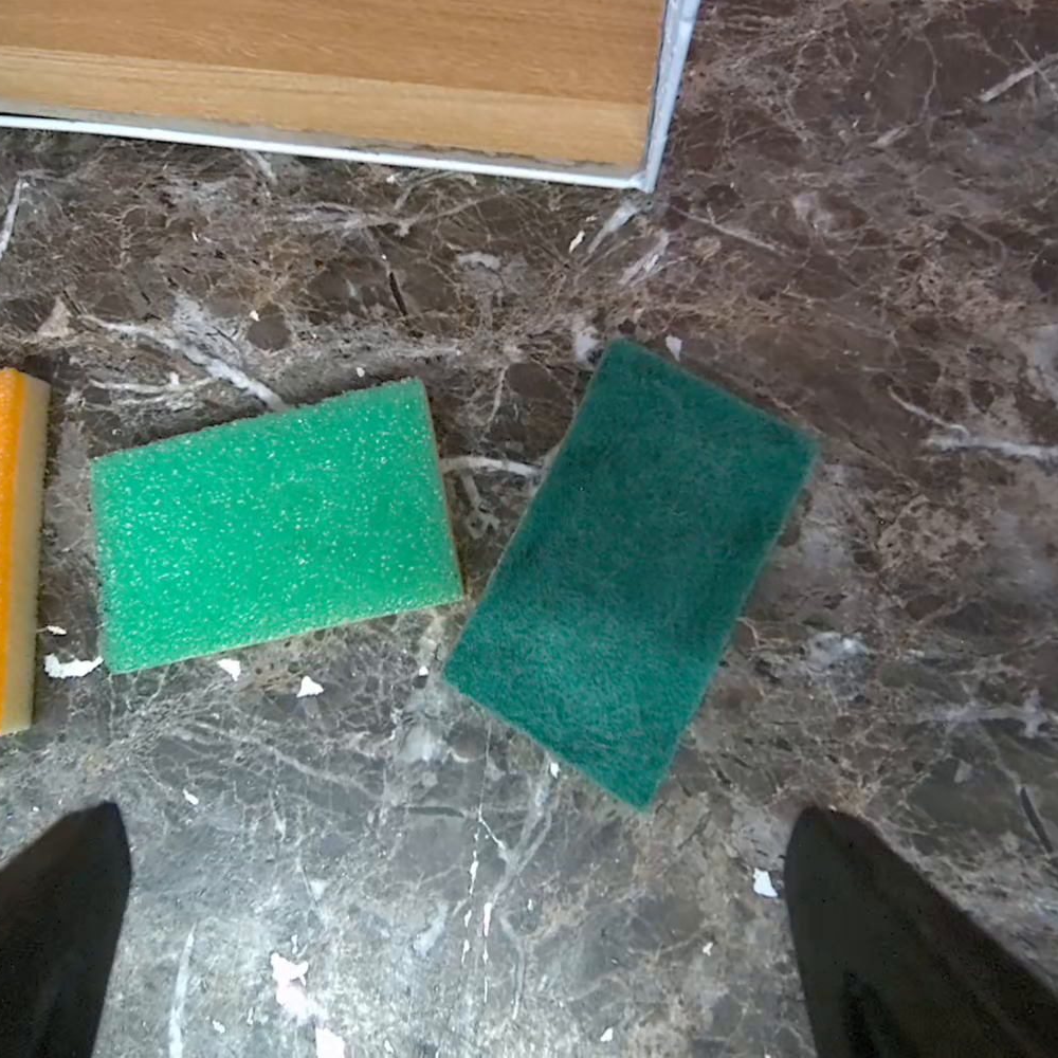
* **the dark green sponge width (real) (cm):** 6.8
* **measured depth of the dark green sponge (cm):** 21.4
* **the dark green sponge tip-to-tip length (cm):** 11.4
